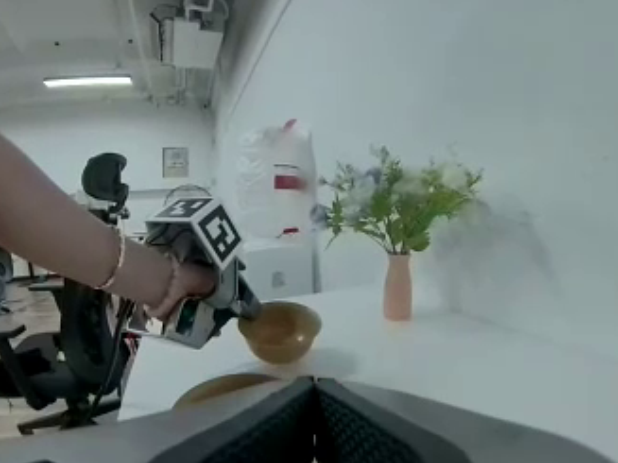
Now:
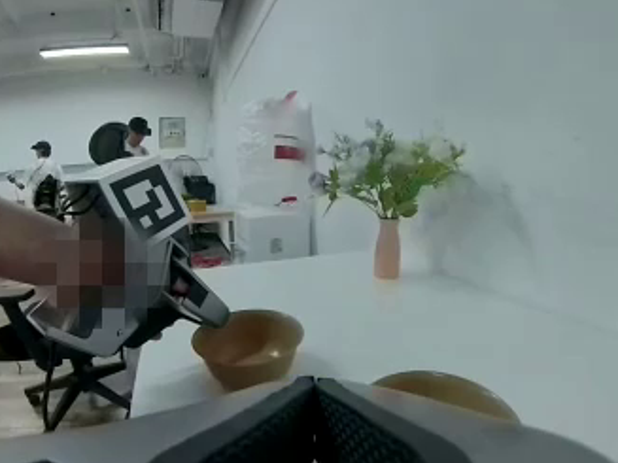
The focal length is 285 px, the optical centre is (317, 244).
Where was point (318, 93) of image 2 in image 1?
[317, 121]
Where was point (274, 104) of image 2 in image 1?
[274, 133]
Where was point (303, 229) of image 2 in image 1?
[305, 263]
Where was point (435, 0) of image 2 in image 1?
[437, 18]
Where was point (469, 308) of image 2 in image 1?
[492, 353]
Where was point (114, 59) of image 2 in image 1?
[117, 89]
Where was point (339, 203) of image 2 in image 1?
[342, 237]
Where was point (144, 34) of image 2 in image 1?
[146, 65]
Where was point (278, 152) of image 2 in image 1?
[278, 182]
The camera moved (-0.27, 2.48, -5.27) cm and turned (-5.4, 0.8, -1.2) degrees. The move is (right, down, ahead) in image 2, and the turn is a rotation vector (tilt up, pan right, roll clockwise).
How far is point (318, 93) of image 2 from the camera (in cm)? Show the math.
Match in image 1: (317, 121)
Lens distortion: too large to triangulate
Depth ≈ 111.7 cm
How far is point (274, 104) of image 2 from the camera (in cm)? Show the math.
Match in image 1: (274, 133)
Lens distortion: too large to triangulate
Depth ≈ 117.6 cm
